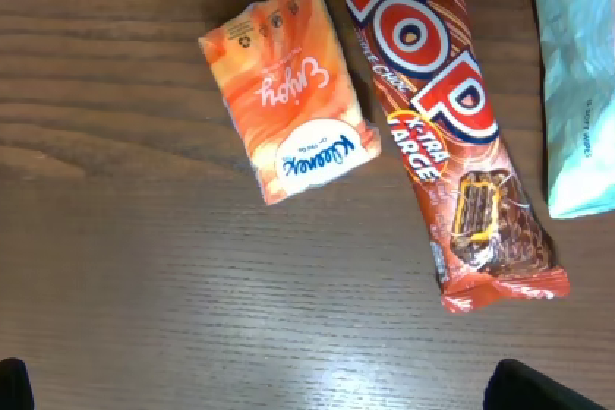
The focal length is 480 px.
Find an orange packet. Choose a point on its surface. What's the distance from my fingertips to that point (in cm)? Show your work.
Where the fingertips would meet: at (251, 385), depth ≈ 9.5 cm
Orange packet: at (274, 56), depth ≈ 18.3 cm
Forward = object depth − fingertip depth = 18.3 − 9.5 = 8.8 cm
Right of the fingertips ≈ 0.8 cm
Down from the fingertips ≈ -9.6 cm
Total distance = √(forward² + right² + down²) = √(8.8² + 0.8² + (-9.6)²) = 13.0 cm
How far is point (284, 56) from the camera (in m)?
0.182
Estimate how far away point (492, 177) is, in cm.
18.6
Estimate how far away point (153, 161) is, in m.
0.227
